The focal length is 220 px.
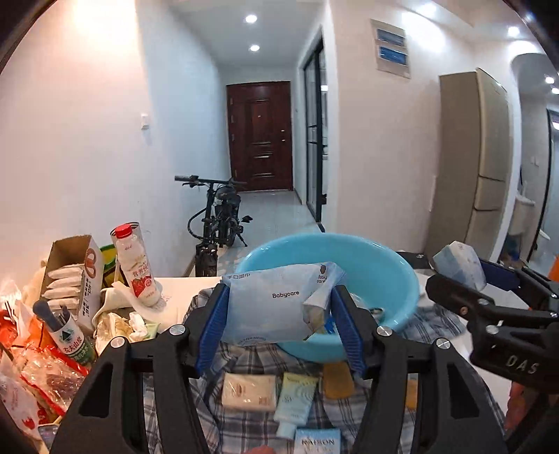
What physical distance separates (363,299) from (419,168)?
1560 mm

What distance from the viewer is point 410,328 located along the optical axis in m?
0.314

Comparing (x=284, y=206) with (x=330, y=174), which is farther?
(x=284, y=206)

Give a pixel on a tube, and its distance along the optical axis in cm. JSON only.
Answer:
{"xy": [293, 402], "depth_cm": 22.2}

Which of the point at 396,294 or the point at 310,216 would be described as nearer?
the point at 396,294

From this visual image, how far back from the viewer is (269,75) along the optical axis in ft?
10.225

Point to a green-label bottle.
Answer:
(70, 339)

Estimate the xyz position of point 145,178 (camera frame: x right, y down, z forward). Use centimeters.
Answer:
(-81.1, -33.4, 109.6)

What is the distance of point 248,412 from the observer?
0.702ft

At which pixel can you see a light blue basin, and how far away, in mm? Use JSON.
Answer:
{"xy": [384, 265], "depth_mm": 375}

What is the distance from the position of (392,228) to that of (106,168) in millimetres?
2011

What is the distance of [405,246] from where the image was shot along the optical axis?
5.658ft

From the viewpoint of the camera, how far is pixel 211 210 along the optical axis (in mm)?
1346

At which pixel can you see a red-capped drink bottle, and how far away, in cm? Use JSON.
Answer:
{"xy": [135, 265], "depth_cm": 36.8}

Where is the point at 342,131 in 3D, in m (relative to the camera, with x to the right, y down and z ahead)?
(0.442, -0.701, 1.316)

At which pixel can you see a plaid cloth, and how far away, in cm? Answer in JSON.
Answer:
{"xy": [245, 363], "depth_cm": 28.7}

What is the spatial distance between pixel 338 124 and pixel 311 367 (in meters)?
1.449

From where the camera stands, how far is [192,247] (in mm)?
1911

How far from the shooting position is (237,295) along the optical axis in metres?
0.110

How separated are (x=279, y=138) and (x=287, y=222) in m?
1.864

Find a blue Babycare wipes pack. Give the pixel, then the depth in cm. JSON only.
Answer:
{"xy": [273, 300], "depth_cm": 10.8}

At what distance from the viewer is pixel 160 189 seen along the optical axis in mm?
1294

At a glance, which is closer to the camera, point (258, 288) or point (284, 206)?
point (258, 288)
